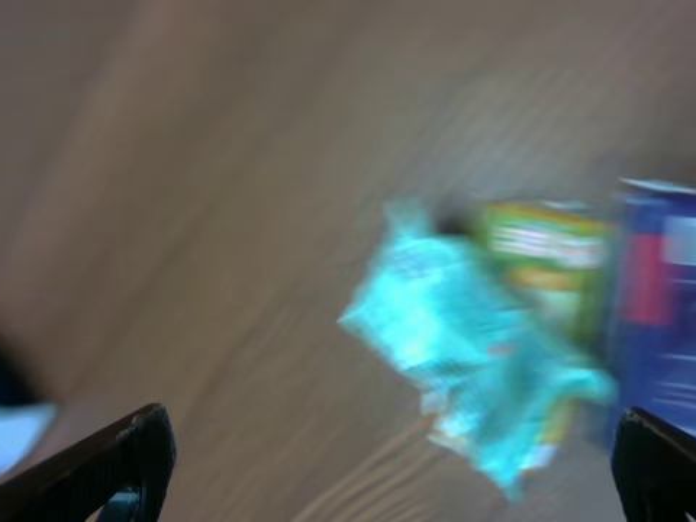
Please compare the point at (576, 416) and the point at (384, 450) and say which is nearer to the camera.
point at (576, 416)
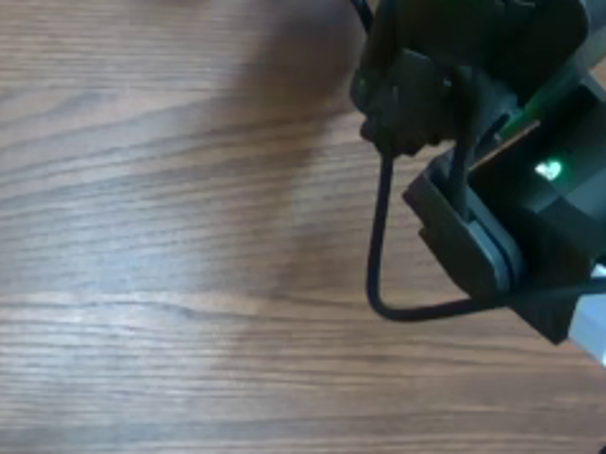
Please compare the point at (234, 171) and the point at (488, 138) and say which is nearer to the camera.
point at (488, 138)
